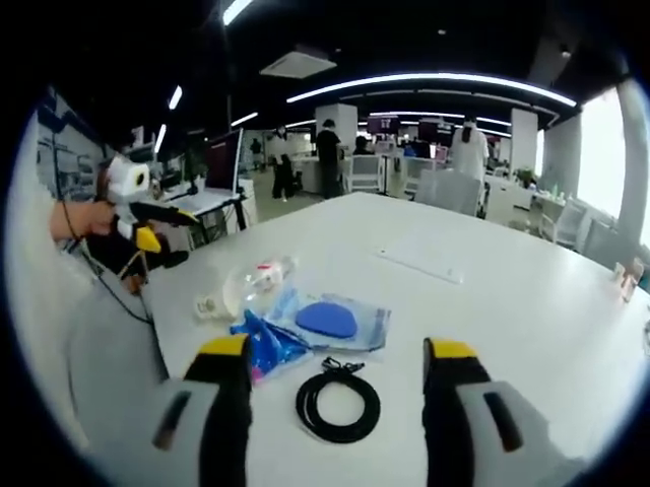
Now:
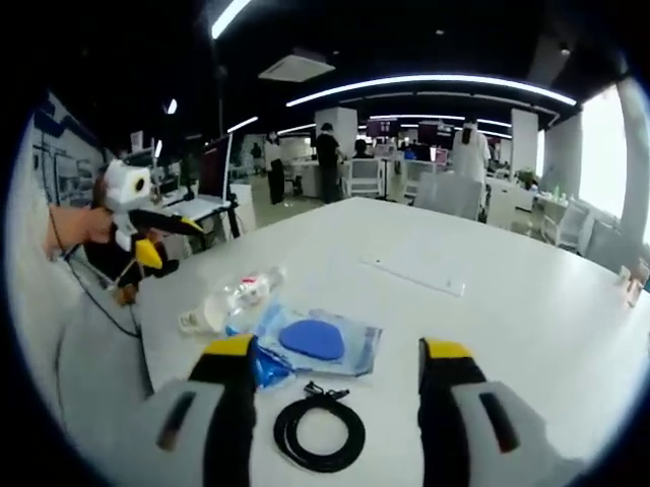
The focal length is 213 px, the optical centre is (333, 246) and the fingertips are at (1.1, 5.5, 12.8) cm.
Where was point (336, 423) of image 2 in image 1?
[353, 395]
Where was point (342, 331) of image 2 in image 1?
[354, 312]
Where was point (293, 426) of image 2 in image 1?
[312, 398]
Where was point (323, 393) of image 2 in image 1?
[340, 366]
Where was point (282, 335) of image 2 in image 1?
[298, 317]
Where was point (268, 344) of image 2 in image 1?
[285, 325]
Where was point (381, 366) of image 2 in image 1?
[392, 343]
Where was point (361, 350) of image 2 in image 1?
[372, 329]
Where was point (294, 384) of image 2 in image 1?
[311, 360]
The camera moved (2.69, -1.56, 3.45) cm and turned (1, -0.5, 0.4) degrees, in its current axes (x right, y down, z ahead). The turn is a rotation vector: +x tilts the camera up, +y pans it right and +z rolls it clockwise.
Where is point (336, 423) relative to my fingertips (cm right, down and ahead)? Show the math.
Same point in image 1: (353, 395)
Lens distortion: too large to triangulate
Depth by eye ≈ 20.1 cm
Right of the camera ≈ 0.4 cm
Down from the camera ≈ 22.5 cm
From the fingertips = (right, down, depth) − fingertips = (0.4, 22.5, 20.1) − (1.1, 5.5, 12.8) = (-0.7, 17.0, 7.3) cm
If I closed now, would that point be between the fingertips? no
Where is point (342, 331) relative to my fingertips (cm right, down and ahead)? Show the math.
Same point in image 1: (354, 312)
Lens distortion: too large to triangulate
Depth by eye ≈ 34.0 cm
Right of the camera ≈ 1.5 cm
Down from the camera ≈ 14.3 cm
From the fingertips = (right, down, depth) − fingertips = (1.5, 14.3, 34.0) − (1.1, 5.5, 12.8) = (0.4, 8.8, 21.2) cm
If I closed now, would that point be between the fingertips? no
